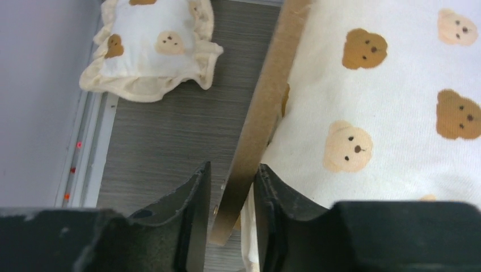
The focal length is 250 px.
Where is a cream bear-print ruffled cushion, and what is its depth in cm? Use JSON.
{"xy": [157, 52], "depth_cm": 32.5}
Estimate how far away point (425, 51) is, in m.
0.190
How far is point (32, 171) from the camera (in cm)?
30.5
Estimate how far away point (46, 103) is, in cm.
31.4
